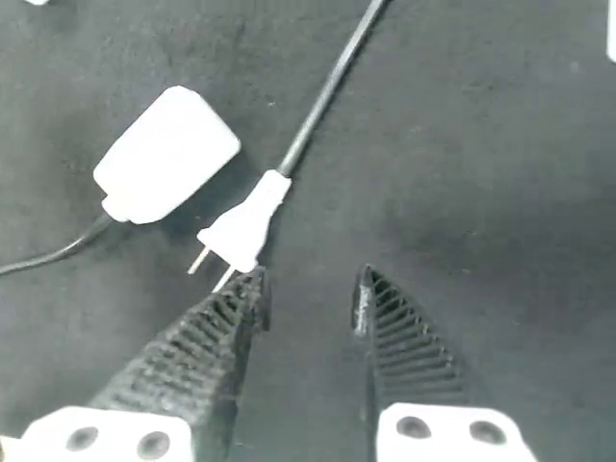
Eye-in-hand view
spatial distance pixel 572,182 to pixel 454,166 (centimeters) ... 3.9
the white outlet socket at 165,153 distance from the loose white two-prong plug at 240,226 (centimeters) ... 3.8
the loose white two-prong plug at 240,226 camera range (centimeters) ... 16.6
